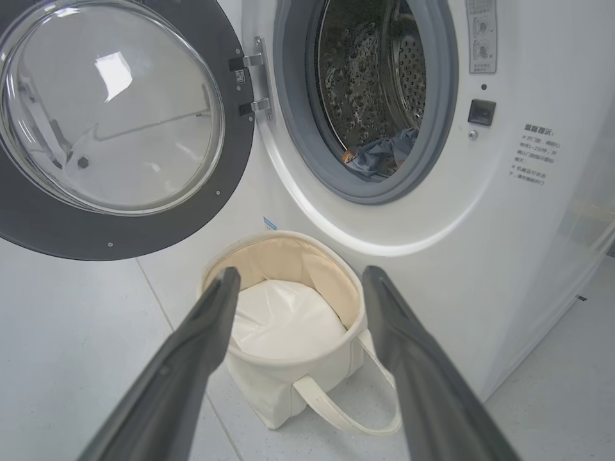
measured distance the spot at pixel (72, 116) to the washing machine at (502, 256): 564 mm
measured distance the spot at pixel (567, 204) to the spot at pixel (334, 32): 428 mm
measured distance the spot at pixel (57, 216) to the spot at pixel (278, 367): 379 mm
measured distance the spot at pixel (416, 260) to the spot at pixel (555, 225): 174 mm
